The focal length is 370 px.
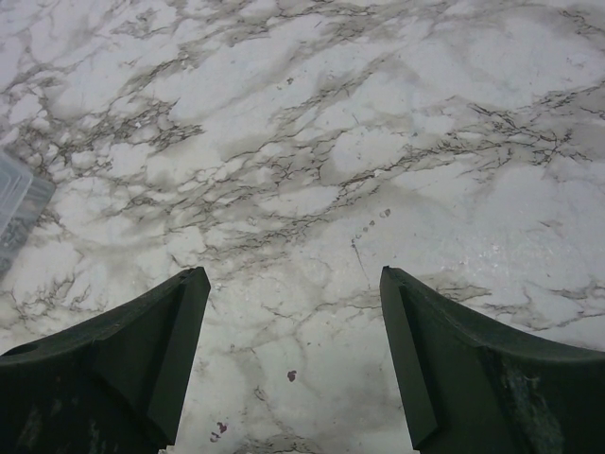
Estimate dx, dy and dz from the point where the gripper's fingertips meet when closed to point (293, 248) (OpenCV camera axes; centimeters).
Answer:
(-0.5, -0.3, 18.2)

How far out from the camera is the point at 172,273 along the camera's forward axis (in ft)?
1.199

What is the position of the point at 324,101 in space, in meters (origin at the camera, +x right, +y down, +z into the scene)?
(0.018, -0.121, 0.351)

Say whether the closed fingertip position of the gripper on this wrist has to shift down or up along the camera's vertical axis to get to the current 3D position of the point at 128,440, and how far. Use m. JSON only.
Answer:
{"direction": "down", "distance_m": 0.030}

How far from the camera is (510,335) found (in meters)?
0.078

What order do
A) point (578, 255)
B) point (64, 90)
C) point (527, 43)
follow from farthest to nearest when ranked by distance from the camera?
1. point (64, 90)
2. point (527, 43)
3. point (578, 255)

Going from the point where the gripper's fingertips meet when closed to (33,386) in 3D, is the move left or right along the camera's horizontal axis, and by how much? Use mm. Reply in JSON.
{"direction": "left", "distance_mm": 37}

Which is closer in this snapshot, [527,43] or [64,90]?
[527,43]

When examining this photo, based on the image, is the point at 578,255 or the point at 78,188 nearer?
the point at 578,255

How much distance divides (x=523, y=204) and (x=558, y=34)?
0.146 meters

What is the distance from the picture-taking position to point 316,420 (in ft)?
0.970

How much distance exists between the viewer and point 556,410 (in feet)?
0.163

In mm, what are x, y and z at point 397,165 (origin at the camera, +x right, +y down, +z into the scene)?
(79, -54, 316)

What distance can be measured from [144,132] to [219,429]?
317 millimetres

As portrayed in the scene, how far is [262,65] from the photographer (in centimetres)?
38.2

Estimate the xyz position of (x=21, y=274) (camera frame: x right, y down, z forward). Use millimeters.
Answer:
(-334, 53, 430)

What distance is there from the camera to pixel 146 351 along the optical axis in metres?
0.096

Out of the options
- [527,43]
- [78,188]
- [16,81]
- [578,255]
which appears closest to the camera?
[578,255]

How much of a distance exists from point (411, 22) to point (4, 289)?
53.5 cm

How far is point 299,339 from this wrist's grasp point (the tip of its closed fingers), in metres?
0.179

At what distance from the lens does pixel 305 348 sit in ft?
1.016

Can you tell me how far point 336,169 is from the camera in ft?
1.094

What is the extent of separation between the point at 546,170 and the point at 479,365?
27.3cm

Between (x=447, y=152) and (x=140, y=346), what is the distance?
0.923 ft

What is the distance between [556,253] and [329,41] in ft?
0.901

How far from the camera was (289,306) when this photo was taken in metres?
0.321
